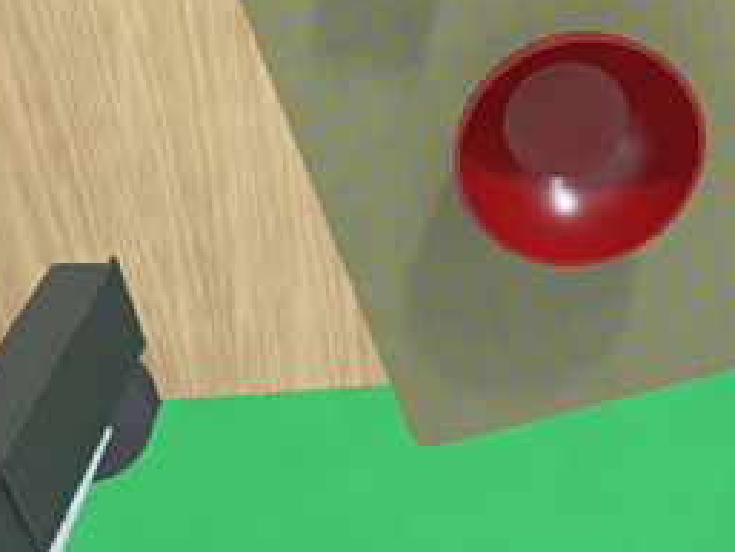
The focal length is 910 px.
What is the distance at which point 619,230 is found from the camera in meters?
0.419

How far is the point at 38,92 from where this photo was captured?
42.9 centimetres

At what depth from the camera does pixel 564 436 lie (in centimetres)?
152.3

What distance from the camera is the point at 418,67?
413 millimetres

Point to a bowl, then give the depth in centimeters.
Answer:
[579,150], 42.8 centimeters

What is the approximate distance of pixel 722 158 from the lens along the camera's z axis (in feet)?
1.416

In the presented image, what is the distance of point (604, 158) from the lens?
429 millimetres
